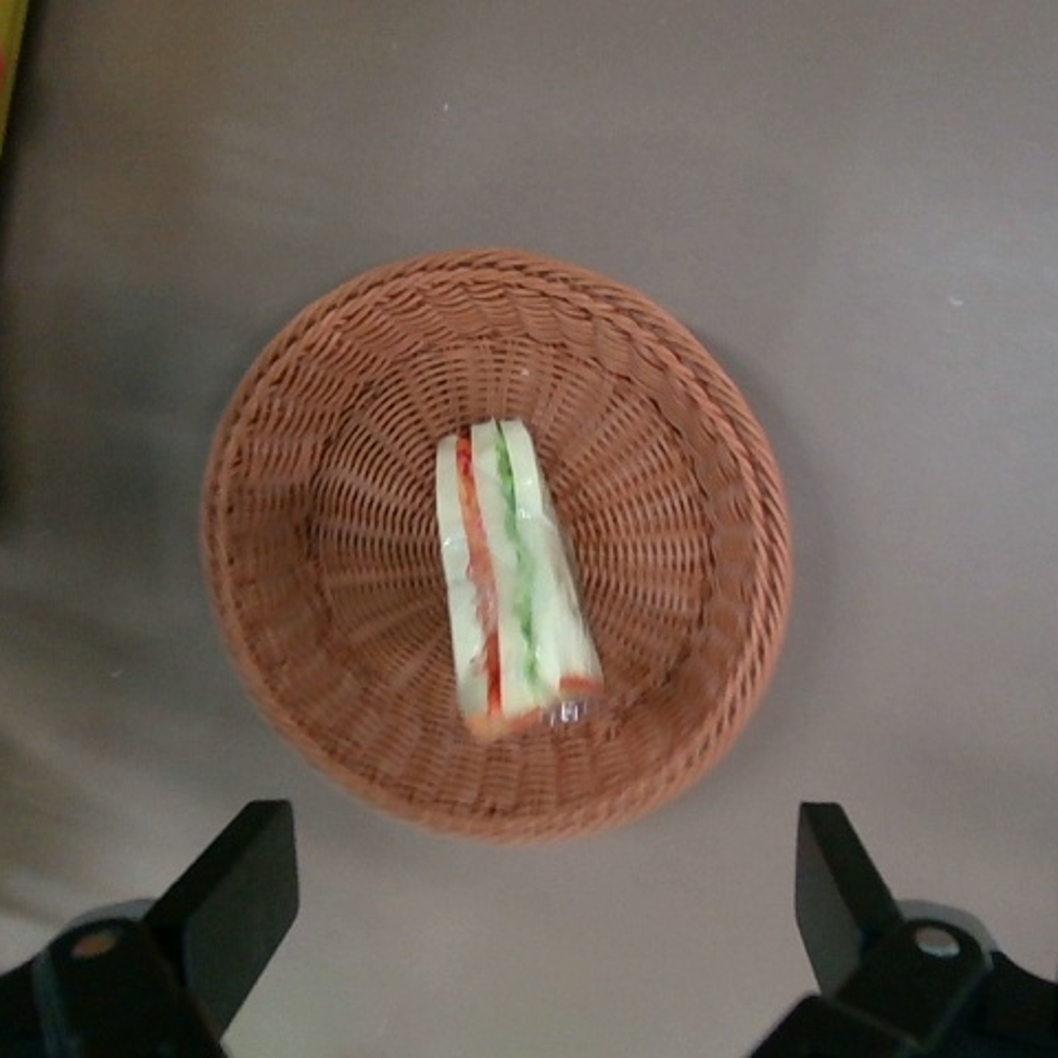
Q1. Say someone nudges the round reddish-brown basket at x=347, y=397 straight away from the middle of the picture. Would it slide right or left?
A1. left

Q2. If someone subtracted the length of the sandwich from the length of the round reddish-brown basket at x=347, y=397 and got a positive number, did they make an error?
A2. no

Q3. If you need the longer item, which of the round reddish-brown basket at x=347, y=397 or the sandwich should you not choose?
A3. the sandwich

